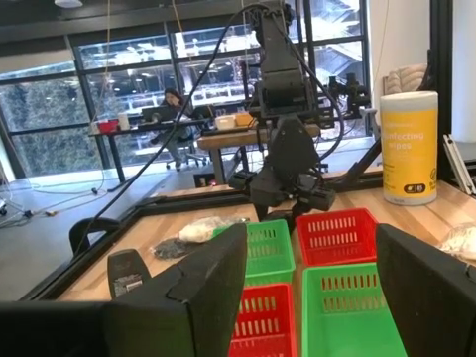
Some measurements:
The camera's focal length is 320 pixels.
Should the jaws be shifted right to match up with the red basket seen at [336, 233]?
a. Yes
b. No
a.
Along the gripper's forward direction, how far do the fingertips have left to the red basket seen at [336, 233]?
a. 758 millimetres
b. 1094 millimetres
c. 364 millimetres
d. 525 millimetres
c.
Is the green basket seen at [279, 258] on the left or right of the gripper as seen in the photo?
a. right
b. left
b.
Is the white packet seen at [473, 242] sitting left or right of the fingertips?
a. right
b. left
a.
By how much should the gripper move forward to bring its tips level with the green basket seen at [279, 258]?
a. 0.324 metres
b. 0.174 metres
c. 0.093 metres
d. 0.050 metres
a.
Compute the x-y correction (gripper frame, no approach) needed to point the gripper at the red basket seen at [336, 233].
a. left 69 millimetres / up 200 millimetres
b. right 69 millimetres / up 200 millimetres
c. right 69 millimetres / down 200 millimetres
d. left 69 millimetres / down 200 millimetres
c.
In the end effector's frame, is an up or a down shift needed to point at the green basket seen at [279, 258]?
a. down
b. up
a.
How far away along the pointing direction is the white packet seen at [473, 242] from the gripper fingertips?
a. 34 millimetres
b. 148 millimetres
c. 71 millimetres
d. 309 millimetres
d.
